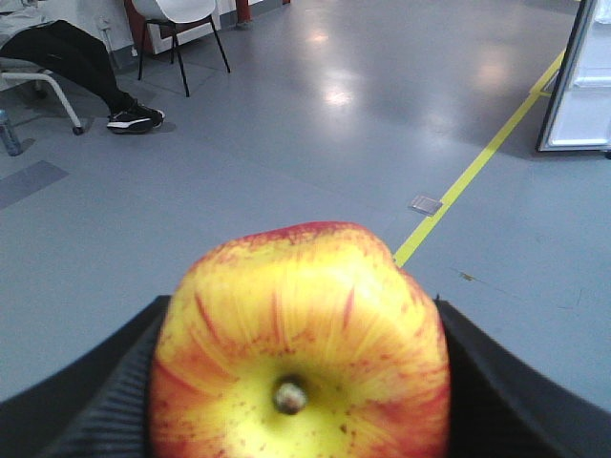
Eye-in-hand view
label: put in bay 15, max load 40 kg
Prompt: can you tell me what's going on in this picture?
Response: a red and yellow fruit, probably an apple or a nectarine, is held up close to the camera by dark gripper fingers. behind it is a smooth grey floor with a yellow line running across it. someone's legs in dark trousers and a white chair show up near the top left.

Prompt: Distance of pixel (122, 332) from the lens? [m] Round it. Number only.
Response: 0.10

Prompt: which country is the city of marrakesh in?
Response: marrakesh is in morocco.

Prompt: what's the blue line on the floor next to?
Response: the line is yellow, not blue

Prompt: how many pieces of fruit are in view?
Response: there's just one piece of fruit.

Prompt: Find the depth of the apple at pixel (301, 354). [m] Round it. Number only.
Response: 0.09

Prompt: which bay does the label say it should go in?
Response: it should go in bay 15.

